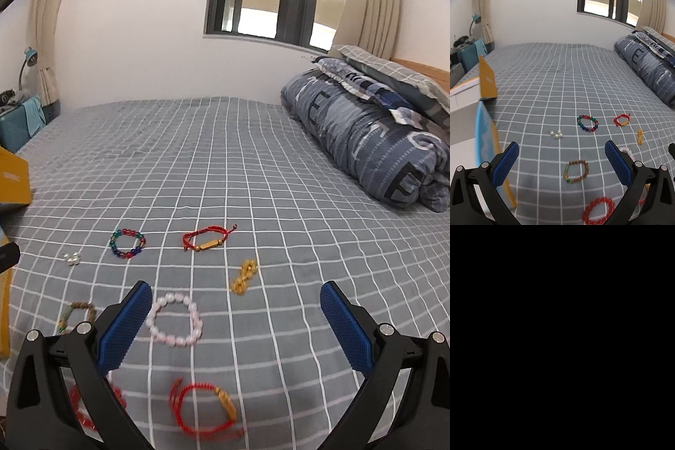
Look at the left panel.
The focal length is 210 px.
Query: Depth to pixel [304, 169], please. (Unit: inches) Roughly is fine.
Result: 23 in
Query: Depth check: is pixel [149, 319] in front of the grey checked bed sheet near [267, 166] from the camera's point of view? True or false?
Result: True
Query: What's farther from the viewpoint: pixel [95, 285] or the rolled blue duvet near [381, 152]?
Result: The rolled blue duvet near [381, 152]
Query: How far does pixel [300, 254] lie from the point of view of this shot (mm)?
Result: 325 mm
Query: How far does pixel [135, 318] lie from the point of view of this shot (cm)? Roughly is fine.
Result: 9 cm
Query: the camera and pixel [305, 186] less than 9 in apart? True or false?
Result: False
